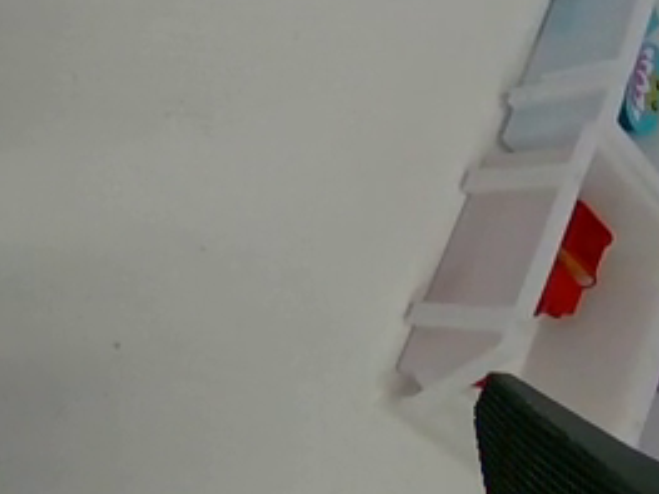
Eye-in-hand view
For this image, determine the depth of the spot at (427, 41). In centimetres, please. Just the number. 57.3
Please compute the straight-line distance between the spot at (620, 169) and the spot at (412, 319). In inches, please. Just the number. 5.6
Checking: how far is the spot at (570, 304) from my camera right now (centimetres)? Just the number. 60.5
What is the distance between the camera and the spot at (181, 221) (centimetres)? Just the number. 46.4
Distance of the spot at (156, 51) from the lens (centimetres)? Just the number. 45.5
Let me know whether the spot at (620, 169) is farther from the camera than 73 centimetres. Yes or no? no
